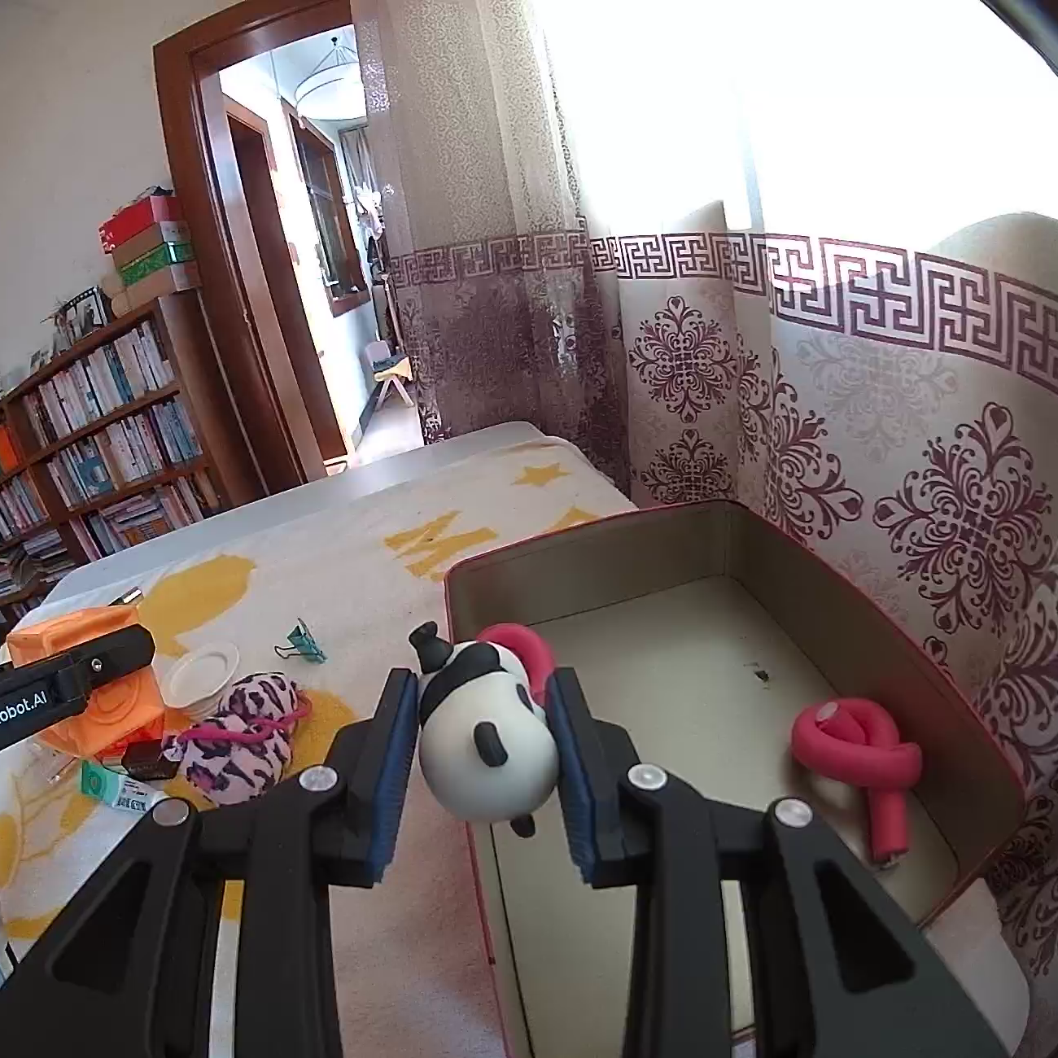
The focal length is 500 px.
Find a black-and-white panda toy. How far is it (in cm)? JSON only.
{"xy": [487, 751], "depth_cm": 8.8}
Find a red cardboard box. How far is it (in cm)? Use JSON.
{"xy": [147, 211], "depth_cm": 91.7}
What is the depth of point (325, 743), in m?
0.252
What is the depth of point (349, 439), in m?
2.817
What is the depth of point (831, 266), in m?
0.167
